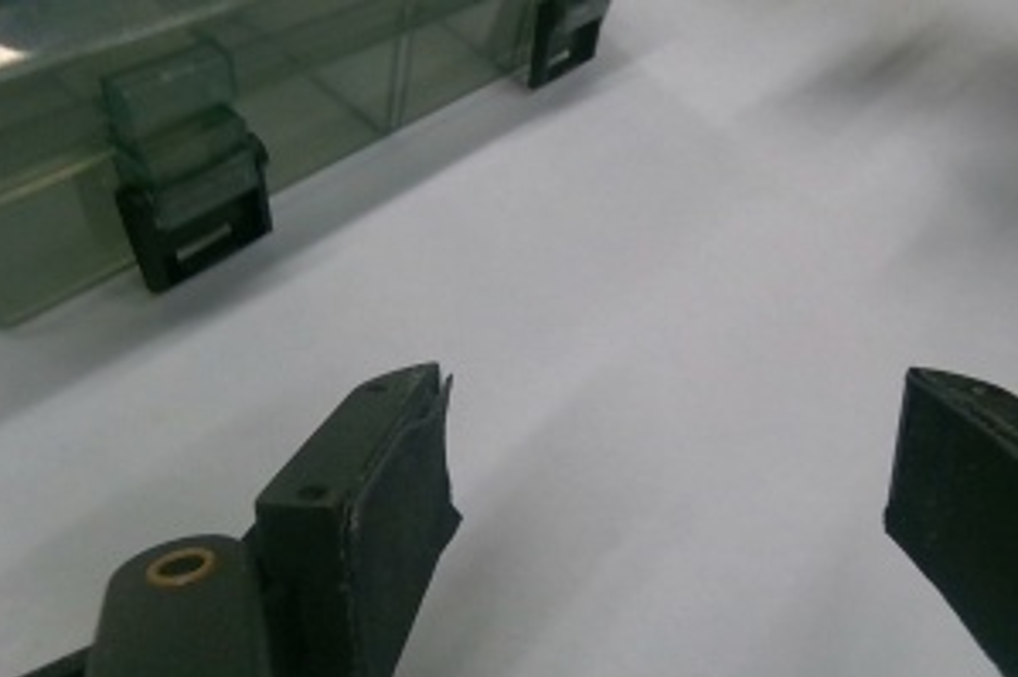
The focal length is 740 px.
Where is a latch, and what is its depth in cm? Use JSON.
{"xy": [192, 195], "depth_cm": 13.1}
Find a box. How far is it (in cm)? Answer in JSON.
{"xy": [97, 127], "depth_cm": 11.6}
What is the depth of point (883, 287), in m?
0.22
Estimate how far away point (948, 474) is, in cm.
9.0
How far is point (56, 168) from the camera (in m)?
0.11
